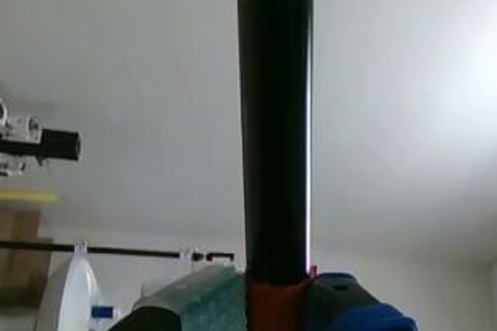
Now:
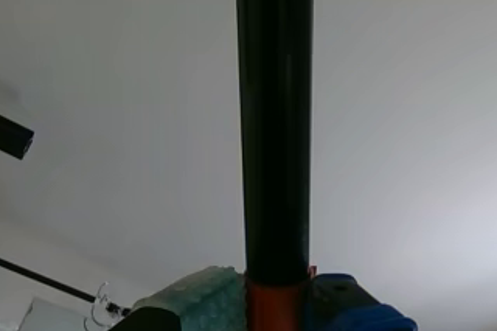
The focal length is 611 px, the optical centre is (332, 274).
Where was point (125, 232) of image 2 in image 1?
[192, 196]
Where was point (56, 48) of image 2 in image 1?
[65, 51]
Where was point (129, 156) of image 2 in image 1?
[164, 123]
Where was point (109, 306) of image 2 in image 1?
[193, 256]
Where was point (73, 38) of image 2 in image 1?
[74, 35]
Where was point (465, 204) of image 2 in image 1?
[474, 45]
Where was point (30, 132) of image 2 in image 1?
[75, 134]
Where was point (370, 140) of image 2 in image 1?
[359, 19]
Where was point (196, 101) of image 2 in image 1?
[196, 48]
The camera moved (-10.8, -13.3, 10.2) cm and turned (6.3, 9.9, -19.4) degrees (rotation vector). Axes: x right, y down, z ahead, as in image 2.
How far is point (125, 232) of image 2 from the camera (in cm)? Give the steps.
Same point in image 1: (192, 196)
Lens distortion: small
With the camera's turn undone = (192, 196) rotated by (-6.3, -9.9, 19.4) degrees = (104, 198)
Parallax in y = 198 - 232 = -34 px
Pixels from centre = 198 - 274 = -76 px
Depth = (focal length × move down - pixels from centre × move ahead) / parallax = (611 × (-13.3) - (-76) × 10.2) / (-34) = (-8126.3 - (-775.2)) / (-34) = -7351.1 / (-34) = 216.2 cm
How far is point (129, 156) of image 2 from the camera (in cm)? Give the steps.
Same point in image 1: (164, 123)
Lens distortion: small
With the camera's turn undone = (164, 123) rotated by (-6.3, -9.9, 19.4) degrees = (104, 119)
Parallax in y = 119 - 156 = -37 px
Pixels from centre = 119 - 274 = -155 px
Depth = (focal length × move down - pixels from centre × move ahead) / parallax = (611 × (-13.3) - (-155) × 10.2) / (-37) = (-8126.3 - (-1581)) / (-37) = -6545.3 / (-37) = 176.9 cm
